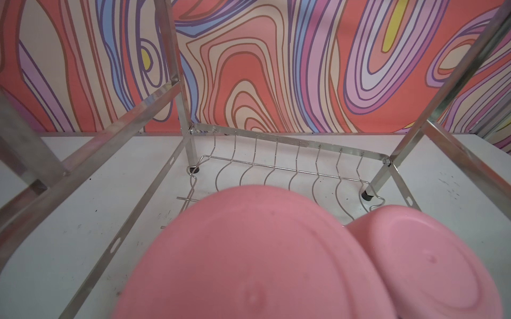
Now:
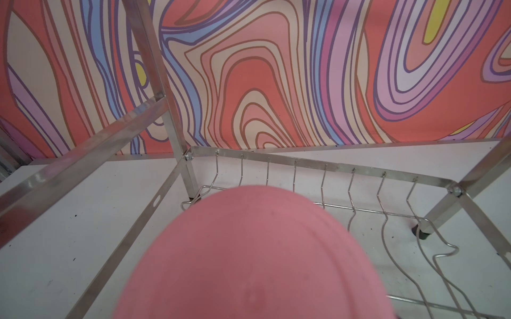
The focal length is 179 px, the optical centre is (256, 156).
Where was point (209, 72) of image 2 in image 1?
[206, 62]
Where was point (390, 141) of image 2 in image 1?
[356, 131]
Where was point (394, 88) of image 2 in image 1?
[360, 87]
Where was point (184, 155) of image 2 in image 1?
[190, 130]
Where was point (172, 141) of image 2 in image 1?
[181, 118]
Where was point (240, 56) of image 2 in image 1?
[235, 50]
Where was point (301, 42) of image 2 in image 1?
[285, 43]
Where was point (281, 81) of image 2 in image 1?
[268, 74]
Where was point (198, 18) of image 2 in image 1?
[200, 15]
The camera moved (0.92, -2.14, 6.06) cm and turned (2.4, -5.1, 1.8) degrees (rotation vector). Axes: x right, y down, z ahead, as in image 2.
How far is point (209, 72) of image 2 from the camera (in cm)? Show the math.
In image 1: (206, 62)
Lens distortion: small, but non-square pixels can throw off triangulation
Depth by eye ≈ 29.6 cm
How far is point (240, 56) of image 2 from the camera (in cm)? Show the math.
In image 1: (235, 50)
Lens distortion: small, but non-square pixels can throw off triangulation
Depth by eye ≈ 28.8 cm
